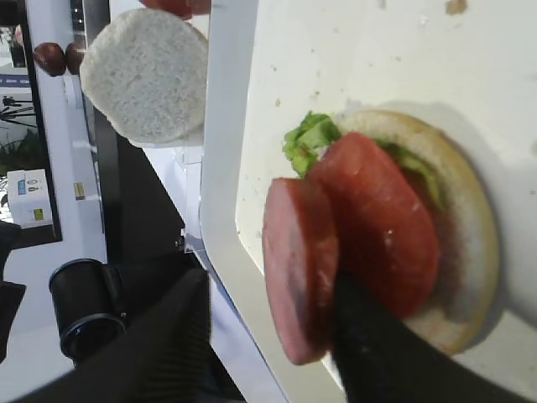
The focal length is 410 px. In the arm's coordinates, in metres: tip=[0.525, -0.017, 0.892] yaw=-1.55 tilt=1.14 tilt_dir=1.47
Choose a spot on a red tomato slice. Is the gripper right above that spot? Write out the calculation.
Red tomato slice: at (377, 227)
Going straight down, the gripper lands at: (287, 297)
Offset right in the picture ≈ 0.004 m
Offset up in the picture ≈ 0.019 m
Picture right, in the arm's axes = (cos(yaw), sin(yaw)) = (cos(-1.55), sin(-1.55)) = (0.021, -1.000)
Picture up, in the arm's axes = (-sin(yaw), cos(yaw)) = (1.000, 0.021)
Move = offset right × picture right + offset up × picture up = 0.004 × (0.021, -1.000) + 0.019 × (1.000, 0.021) = (0.019, -0.004) m
Goal = tip + move = (0.525, -0.017) + (0.019, -0.004) = (0.544, -0.021) m
Length of the move = √(0.019² + (-0.004)²) = 0.019 m
Lined up (within 0.02 m)? 0.019 < 0.02, so yes
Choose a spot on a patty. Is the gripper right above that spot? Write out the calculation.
Patty: at (301, 278)
Going straight down, the gripper lands at: (287, 297)
Offset right in the picture ≈ 0.010 m
Offset up in the picture ≈ 0.011 m
Picture right, in the arm's axes = (cos(yaw), sin(yaw)) = (cos(-1.55), sin(-1.55)) = (0.021, -1.000)
Picture up, in the arm's axes = (-sin(yaw), cos(yaw)) = (1.000, 0.021)
Move = offset right × picture right + offset up × picture up = 0.010 × (0.021, -1.000) + 0.011 × (1.000, 0.021) = (0.011, -0.010) m
Goal = tip + move = (0.525, -0.017) + (0.011, -0.010) = (0.536, -0.027) m
Length of the move = √(0.011² + (-0.010)²) = 0.015 m
Lined up (within 0.02 m)? 0.015 < 0.02, so yes
